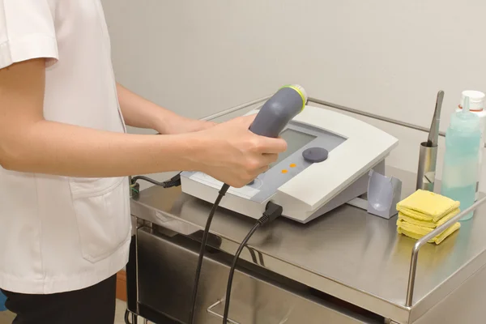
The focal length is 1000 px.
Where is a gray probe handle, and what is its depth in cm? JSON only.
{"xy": [277, 112], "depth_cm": 139.9}
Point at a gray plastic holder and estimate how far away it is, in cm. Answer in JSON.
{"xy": [383, 194], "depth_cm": 162.3}
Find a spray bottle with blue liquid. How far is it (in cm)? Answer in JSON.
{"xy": [462, 157], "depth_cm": 157.3}
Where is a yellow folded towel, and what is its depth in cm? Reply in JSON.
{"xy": [427, 206], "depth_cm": 152.0}
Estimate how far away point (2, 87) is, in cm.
129.7
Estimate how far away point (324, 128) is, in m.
1.724
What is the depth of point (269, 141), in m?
1.368
